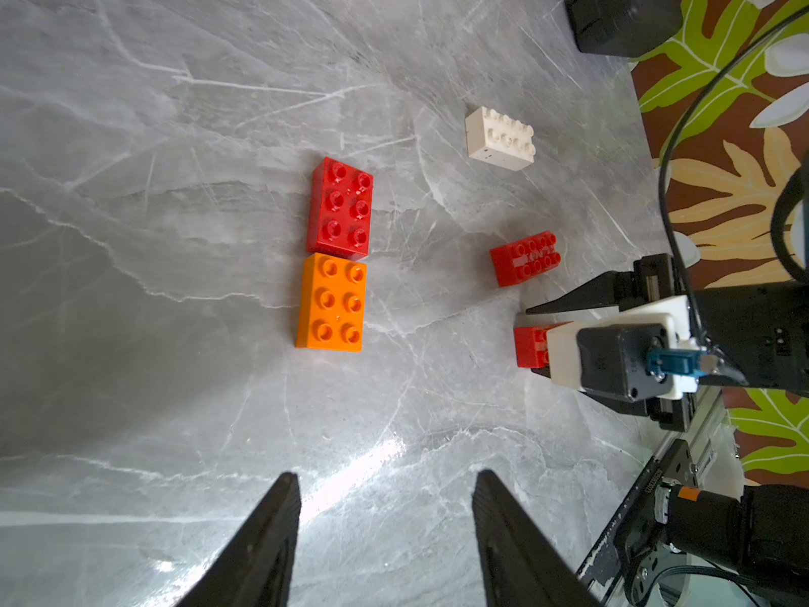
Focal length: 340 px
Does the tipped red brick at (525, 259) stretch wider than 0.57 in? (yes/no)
yes
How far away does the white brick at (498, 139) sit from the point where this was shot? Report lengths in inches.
10.8 in
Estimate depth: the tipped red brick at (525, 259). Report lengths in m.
0.287 m
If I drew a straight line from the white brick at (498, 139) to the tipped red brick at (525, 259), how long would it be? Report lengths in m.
0.094 m
